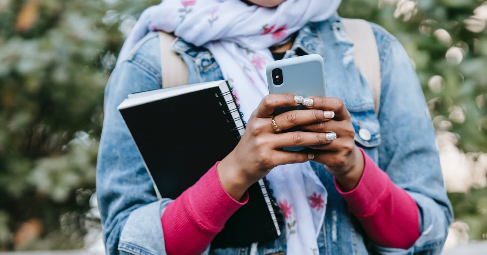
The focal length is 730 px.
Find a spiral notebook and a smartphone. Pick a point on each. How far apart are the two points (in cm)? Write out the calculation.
Spiral notebook: at (195, 149), depth ≈ 110.8 cm
Smartphone: at (296, 80), depth ≈ 102.0 cm
Gap across the image ≈ 17.8 cm
Depth gap = 110.8 - 102.0 = 8.8 cm
Total distance = √(gap across the image² + depth gap²) = √(17.8² + 8.8²) = 19.9 cm
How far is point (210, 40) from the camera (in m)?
1.17
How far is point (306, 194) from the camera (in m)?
1.14
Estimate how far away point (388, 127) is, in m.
1.20
